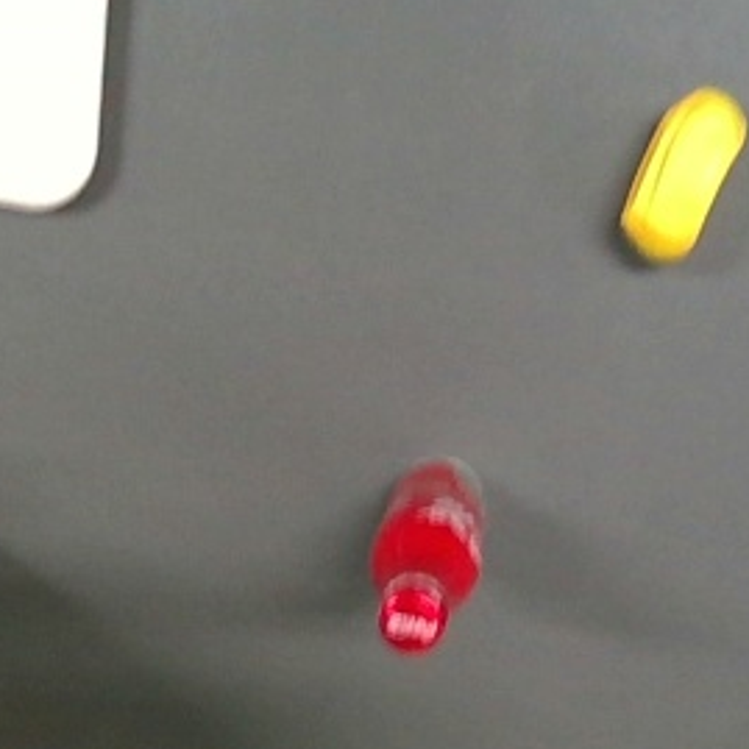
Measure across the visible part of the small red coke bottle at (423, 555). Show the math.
True span ≈ 5.0 cm
Edges: (374, 553), (480, 559)
Apparent span = sqrt((480 - 374)^2 + (559 - 553)^2) = 106 px
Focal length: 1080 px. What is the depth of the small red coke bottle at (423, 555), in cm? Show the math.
Depth = focal length * true span / apparent span = 1080 * 5.0 / 106 = 50.9 cm
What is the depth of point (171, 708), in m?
0.647
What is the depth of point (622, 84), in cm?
54.3
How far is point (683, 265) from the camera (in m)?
0.566
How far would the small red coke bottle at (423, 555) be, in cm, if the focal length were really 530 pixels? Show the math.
Depth = focal length * true span / apparent span = 530 * 5.0 / 106 = 25.0 cm
